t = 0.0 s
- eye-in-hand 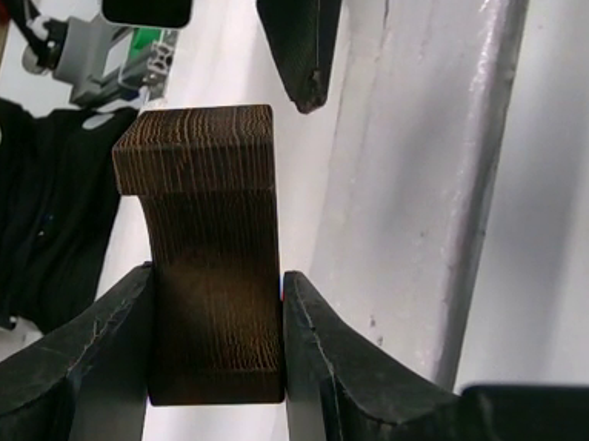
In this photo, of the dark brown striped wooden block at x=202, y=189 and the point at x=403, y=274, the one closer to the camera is the dark brown striped wooden block at x=202, y=189.
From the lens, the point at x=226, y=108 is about 0.128 m away.
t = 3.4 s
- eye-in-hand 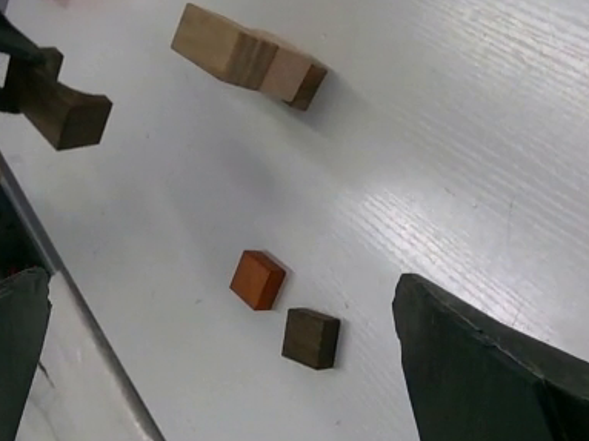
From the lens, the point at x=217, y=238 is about 0.437 m away.
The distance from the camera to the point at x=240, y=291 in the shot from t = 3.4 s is 0.398 m.
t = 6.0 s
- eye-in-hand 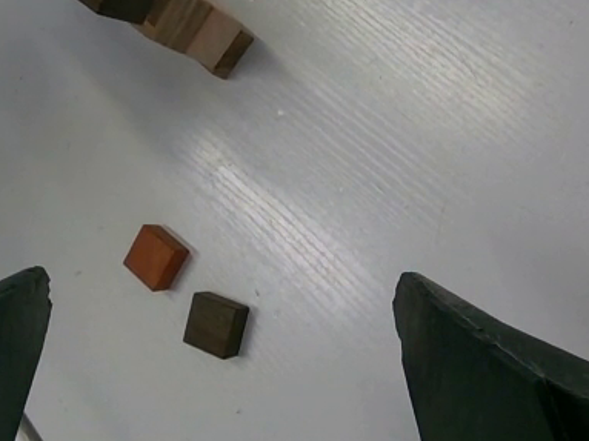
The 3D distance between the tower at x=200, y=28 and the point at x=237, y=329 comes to 0.162 m.
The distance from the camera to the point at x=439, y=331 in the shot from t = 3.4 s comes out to 0.119 m.
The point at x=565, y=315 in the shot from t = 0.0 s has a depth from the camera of 0.241 m.
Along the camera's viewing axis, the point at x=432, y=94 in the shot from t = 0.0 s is 0.324 m out.
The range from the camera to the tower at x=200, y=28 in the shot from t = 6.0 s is 0.305 m.
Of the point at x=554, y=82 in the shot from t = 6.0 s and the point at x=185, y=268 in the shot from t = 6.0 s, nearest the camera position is the point at x=554, y=82 in the shot from t = 6.0 s.
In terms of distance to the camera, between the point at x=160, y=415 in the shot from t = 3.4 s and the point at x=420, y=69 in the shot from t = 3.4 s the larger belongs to the point at x=160, y=415 in the shot from t = 3.4 s.
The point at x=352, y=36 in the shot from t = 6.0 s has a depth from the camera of 0.318 m.
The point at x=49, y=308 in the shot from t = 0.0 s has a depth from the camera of 0.967 m.
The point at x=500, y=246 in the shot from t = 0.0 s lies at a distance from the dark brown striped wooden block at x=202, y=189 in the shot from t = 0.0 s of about 0.186 m.
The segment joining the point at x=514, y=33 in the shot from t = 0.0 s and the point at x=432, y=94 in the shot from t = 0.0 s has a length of 0.050 m.
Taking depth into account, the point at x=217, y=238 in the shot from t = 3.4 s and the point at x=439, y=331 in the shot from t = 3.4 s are 0.329 m apart.
